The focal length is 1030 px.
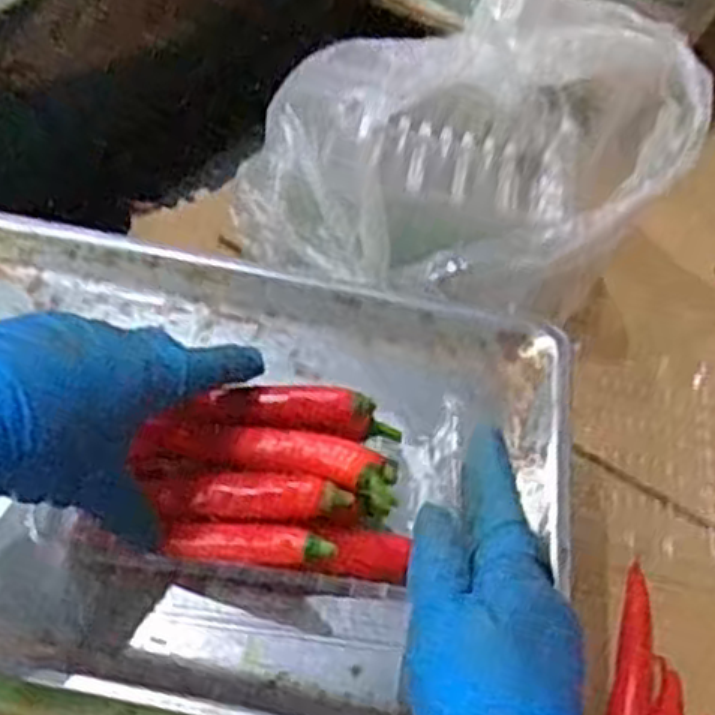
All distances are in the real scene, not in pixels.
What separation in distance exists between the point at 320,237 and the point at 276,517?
25.2cm

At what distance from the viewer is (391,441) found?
0.487 m

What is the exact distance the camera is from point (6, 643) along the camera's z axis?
1.292 ft

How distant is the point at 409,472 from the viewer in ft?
1.599

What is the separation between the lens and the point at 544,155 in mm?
701

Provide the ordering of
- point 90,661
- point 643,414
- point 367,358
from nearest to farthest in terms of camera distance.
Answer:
point 90,661 → point 367,358 → point 643,414

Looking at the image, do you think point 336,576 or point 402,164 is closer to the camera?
point 336,576

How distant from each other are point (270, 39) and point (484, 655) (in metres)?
0.574

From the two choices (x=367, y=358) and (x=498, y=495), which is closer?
(x=498, y=495)

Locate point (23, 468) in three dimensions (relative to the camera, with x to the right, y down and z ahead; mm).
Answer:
(-114, 37, 338)

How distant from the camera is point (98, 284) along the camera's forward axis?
52.9 centimetres

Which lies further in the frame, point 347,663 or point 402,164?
point 402,164

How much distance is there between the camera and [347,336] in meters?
0.532

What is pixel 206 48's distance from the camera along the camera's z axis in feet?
2.475

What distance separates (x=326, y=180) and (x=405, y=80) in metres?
0.079

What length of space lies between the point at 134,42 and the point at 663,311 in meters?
0.398

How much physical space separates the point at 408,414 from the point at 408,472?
0.112ft

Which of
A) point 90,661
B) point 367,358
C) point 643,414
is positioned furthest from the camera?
point 643,414

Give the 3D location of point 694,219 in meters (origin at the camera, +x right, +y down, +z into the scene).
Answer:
(0.245, -0.099, 0.806)

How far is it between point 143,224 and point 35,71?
0.137 meters

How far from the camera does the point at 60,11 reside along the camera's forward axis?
0.622 metres

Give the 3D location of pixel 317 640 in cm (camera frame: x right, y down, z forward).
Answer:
(-1.7, 11.9, 42.4)

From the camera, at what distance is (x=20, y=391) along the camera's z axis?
0.332 metres
